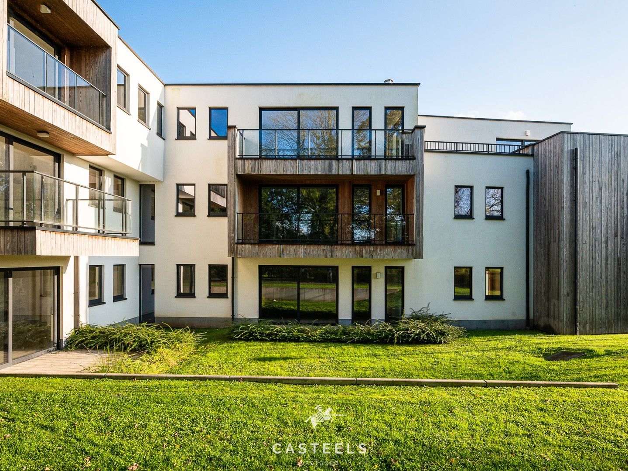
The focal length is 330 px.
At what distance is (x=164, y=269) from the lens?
12.6 metres

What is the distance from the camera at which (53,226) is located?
7575 millimetres

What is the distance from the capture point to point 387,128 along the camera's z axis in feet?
40.7

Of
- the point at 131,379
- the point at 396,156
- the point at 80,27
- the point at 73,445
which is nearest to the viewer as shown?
the point at 73,445

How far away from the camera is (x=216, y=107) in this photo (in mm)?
12678

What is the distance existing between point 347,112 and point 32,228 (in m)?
9.94

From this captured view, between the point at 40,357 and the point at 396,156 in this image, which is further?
the point at 396,156

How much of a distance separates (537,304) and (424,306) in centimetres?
406

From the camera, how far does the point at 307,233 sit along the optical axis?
37.7ft

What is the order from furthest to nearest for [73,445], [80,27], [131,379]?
[80,27] > [131,379] > [73,445]

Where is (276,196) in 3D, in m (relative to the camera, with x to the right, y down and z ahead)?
(-1.42, -1.49, 12.51)

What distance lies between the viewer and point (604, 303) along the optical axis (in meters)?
10.8

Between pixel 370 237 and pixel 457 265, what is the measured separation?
3.51m

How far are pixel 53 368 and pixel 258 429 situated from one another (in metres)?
5.59

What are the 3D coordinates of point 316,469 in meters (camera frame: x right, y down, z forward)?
(0.03, 2.77, 3.93)

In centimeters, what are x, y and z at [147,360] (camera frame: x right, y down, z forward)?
(-382, 288, 770)

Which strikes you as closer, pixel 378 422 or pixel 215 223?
pixel 378 422

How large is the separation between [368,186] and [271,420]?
9.21 m

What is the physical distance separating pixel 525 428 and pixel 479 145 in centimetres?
1236

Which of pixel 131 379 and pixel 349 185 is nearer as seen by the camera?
pixel 131 379

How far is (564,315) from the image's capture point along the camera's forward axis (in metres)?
10.8

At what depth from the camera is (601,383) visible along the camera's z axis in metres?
6.21

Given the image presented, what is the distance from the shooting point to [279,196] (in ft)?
41.0
